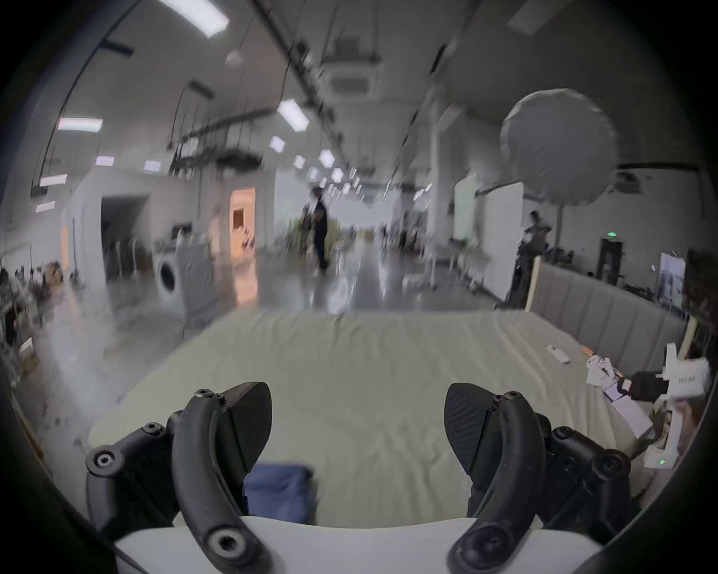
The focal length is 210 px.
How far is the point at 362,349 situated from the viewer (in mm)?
892

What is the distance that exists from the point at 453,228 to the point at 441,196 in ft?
5.438

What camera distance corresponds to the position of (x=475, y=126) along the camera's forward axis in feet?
15.175

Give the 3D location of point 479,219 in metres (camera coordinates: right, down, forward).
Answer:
(2.286, -1.305, 3.516)

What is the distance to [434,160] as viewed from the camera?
510.4 centimetres

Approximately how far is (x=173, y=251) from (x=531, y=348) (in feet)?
10.104

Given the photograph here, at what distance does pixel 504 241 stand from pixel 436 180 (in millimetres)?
3509

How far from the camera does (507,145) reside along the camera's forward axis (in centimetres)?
93.5

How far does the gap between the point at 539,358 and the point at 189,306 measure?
3.129m

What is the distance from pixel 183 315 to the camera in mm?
1865

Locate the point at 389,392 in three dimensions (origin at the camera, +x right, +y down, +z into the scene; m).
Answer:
(0.098, 0.335, 0.629)

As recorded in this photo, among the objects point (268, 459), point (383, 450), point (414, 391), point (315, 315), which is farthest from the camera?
point (315, 315)

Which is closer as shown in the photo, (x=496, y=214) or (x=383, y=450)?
(x=383, y=450)

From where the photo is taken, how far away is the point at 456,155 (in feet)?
16.434

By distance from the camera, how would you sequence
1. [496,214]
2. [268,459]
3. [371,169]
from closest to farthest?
1. [268,459]
2. [496,214]
3. [371,169]

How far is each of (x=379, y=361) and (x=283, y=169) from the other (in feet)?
24.985

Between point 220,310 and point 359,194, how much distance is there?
20.625ft

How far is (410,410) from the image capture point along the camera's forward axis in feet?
1.801

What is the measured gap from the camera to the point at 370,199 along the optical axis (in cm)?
720.9

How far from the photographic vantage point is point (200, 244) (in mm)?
2069

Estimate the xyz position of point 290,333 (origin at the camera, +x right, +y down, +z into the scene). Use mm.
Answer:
(-342, 224, 999)

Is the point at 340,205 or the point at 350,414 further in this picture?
the point at 340,205

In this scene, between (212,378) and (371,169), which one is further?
(371,169)
